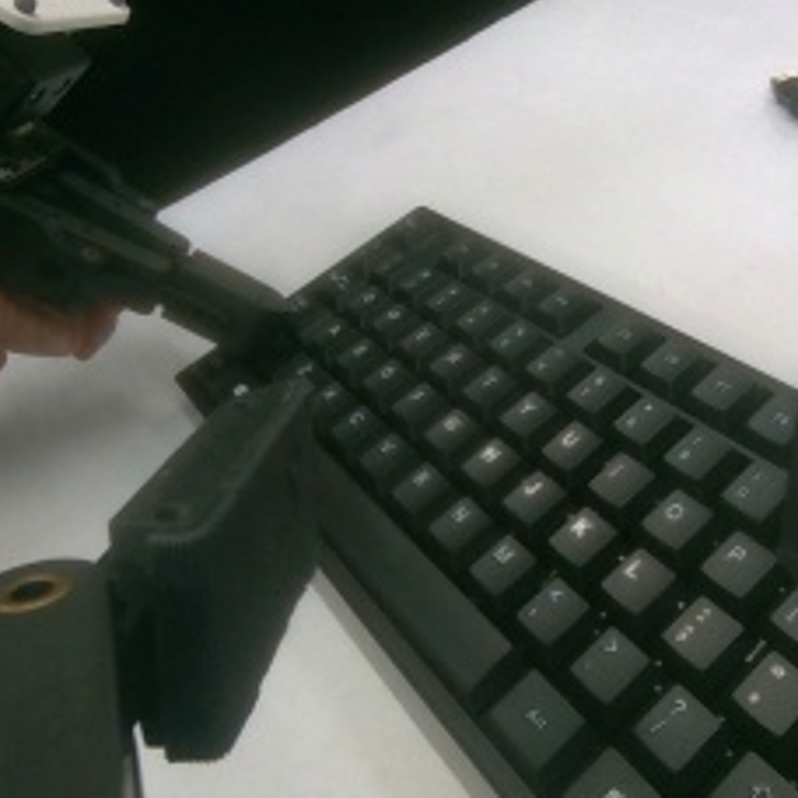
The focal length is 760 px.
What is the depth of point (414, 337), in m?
0.266
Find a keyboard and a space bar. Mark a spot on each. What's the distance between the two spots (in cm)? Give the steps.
Keyboard: at (558, 442), depth ≈ 21.5 cm
Space bar: at (449, 631), depth ≈ 18.5 cm
Offset across the image ≈ 5.2 cm
Depth offset = 21.5 - 18.5 = 3.0 cm
Straight-line distance = sqrt(offset across the image^2 + depth offset^2) = sqrt(5.2^2 + 3.0^2) = 6.0 cm
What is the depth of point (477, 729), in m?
0.170
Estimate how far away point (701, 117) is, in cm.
36.9
